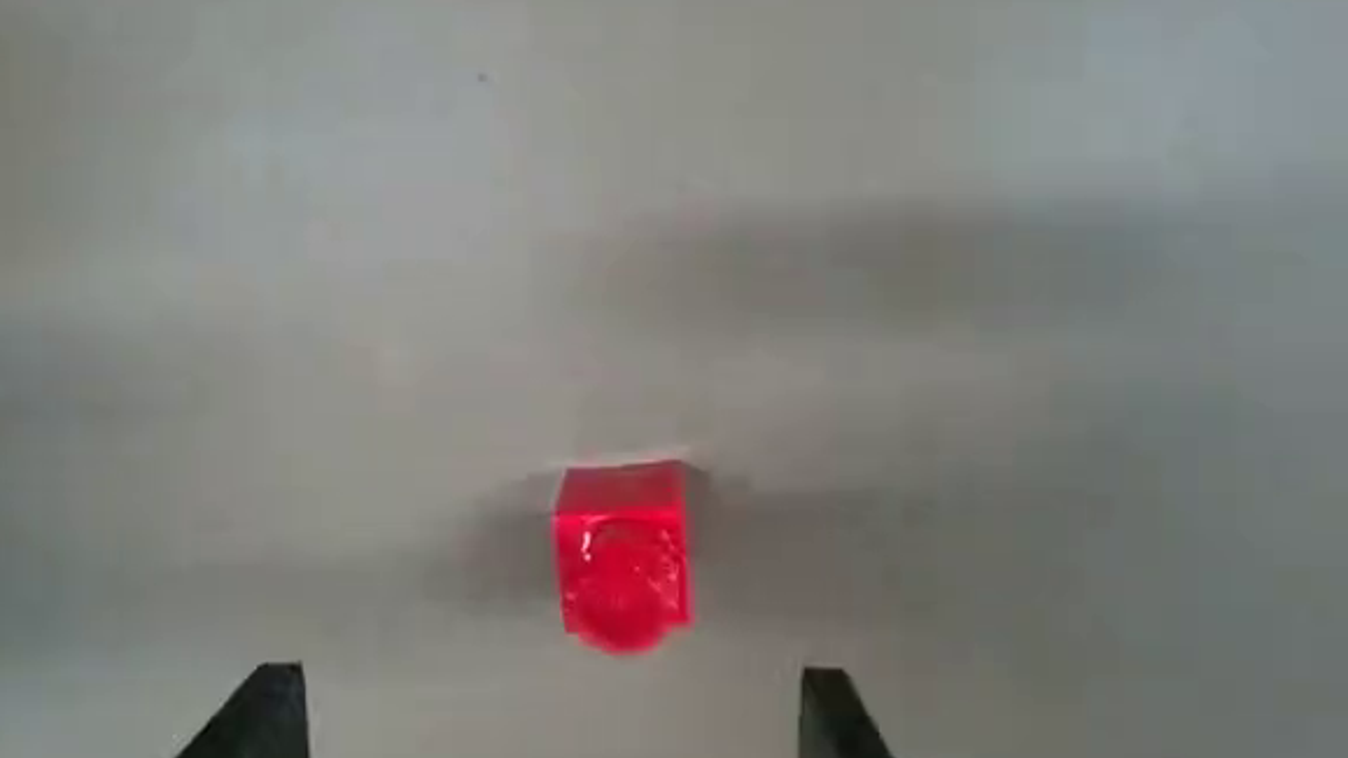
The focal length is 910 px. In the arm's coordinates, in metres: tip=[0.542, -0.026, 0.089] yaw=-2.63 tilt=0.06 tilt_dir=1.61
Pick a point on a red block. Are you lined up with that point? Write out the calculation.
Red block: at (621, 556)
Where the gripper would land: (581, 564)
Offset right in the picture ~ 0.010 m
Offset up in the picture ~ 0.003 m
Picture right, in the arm's axes = (cos(yaw), sin(yaw)) = (cos(-2.63), sin(-2.63)) = (-0.872, -0.490)
Picture up, in the arm's axes = (-sin(yaw), cos(yaw)) = (0.490, -0.872)
Move = offset right * picture right + offset up * picture up = 0.010 * (-0.872, -0.490) + 0.003 * (0.490, -0.872) = (-0.007, -0.008) m
Goal = tip + move = (0.542, -0.026) + (-0.007, -0.008) = (0.535, -0.034) m
Distance to move = sqrt((-0.007)**2 + (-0.008)**2) = 0.011 m
Lined up (within 0.02 m)? 0.011 < 0.02, so yes
